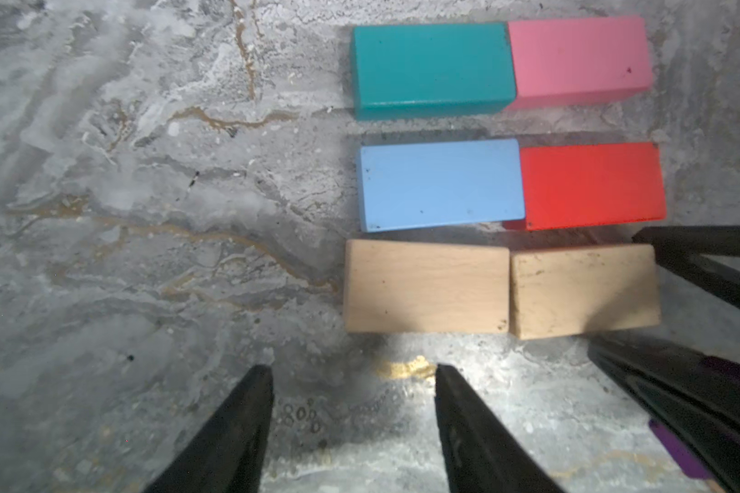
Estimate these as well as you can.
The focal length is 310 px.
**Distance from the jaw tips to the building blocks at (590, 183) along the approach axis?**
4.6 centimetres

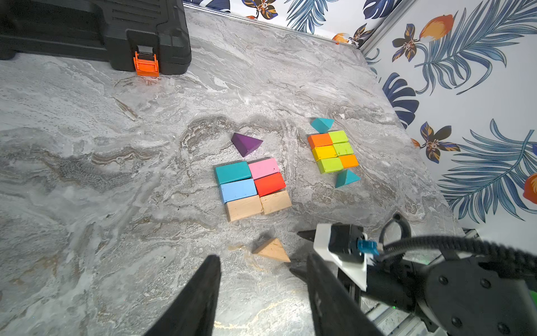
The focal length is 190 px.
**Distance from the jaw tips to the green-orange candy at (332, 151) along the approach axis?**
34.5 centimetres

